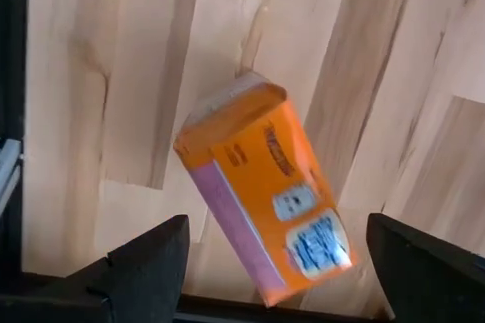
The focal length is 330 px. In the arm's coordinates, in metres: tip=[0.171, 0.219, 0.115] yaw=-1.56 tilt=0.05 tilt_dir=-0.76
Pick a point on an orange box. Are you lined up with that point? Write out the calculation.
Orange box: pixel (266, 186)
Spot straight below the gripper: (282, 224)
Error right in the picture ≈ -0.006 m
Error up in the picture ≈ 0.014 m
Picture right, in the arm's axes = (cos(yaw), sin(yaw)) = (cos(-1.56), sin(-1.56)) = (0.011, -1.000)
Picture up, in the arm's axes = (-sin(yaw), cos(yaw)) = (1.000, 0.011)
Move = error right · picture right + error up · picture up = -0.006 · (0.011, -1.000) + 0.014 · (1.000, 0.011) = (0.014, 0.006) m
New position = tip + move = (0.171, 0.219) + (0.014, 0.006) = (0.185, 0.225) m
Length of the move = √(0.014² + 0.006²) = 0.015 m
Lined up (within 0.02 m)? 0.015 < 0.02, so yes
